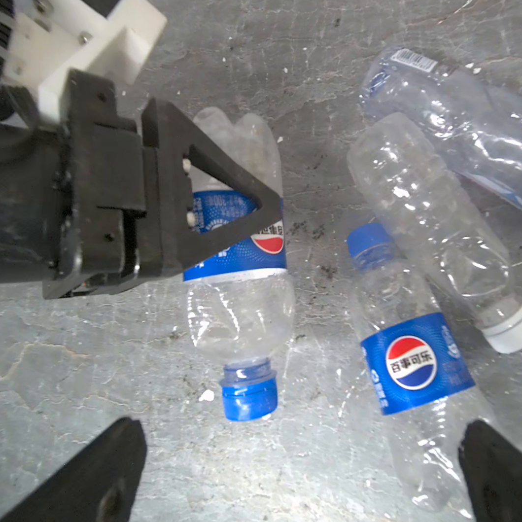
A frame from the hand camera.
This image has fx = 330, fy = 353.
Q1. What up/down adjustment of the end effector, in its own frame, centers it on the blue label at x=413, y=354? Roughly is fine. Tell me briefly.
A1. It's 5cm down in the gripper's frame.

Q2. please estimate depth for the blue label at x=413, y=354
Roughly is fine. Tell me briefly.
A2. 19cm or so.

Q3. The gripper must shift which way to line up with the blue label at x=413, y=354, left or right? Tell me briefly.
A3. Right, I think.

